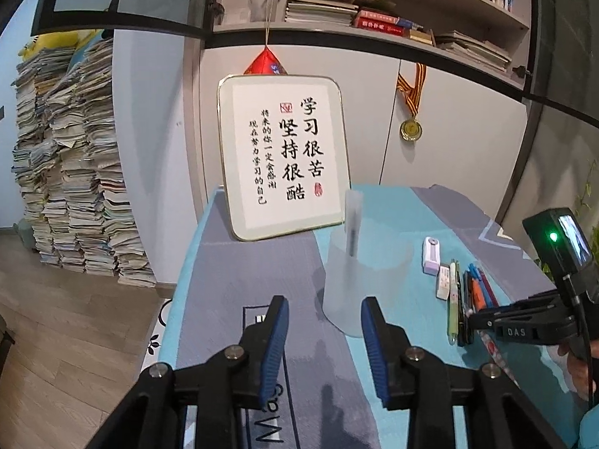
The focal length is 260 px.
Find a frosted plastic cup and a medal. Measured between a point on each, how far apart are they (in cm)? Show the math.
Frosted plastic cup: pixel (365, 270), depth ≈ 19.7 cm
Medal: pixel (412, 131), depth ≈ 65.5 cm
Offset in the image plane ≈ 38.4 cm
Depth offset = 65.5 − 19.7 = 45.8 cm
Distance = √(offset in the image plane² + depth offset²) = √(38.4² + 45.8²) = 59.8 cm
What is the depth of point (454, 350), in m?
0.235
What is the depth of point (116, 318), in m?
0.707
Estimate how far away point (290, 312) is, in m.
0.262
